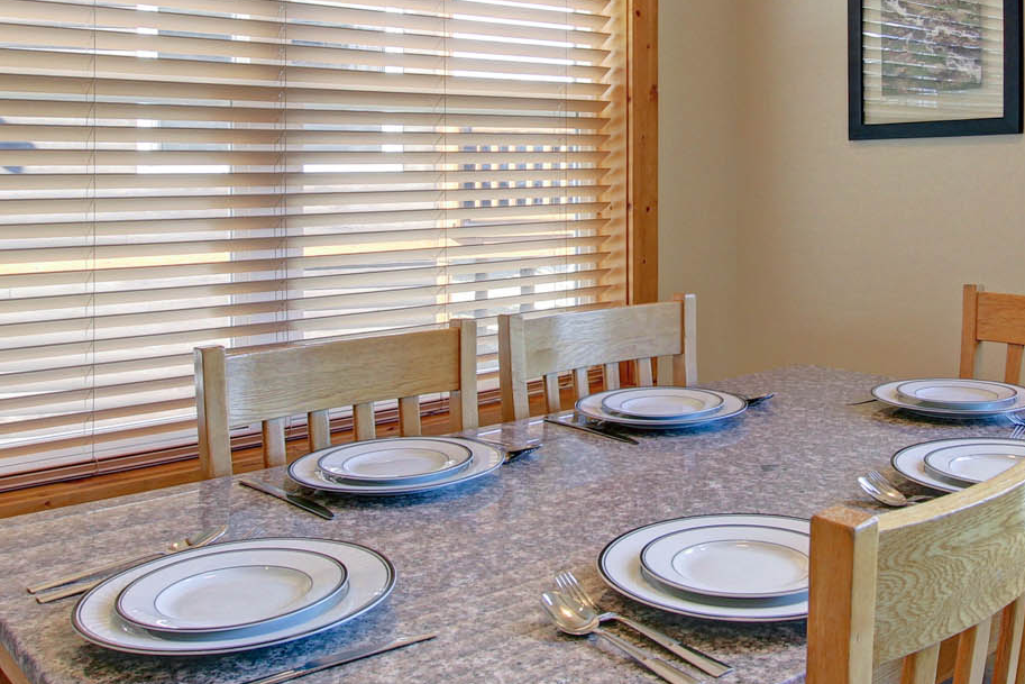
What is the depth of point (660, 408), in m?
1.73
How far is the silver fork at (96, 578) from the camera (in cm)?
110.8
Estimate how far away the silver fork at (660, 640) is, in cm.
99.3
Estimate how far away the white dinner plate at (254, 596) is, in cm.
95.4
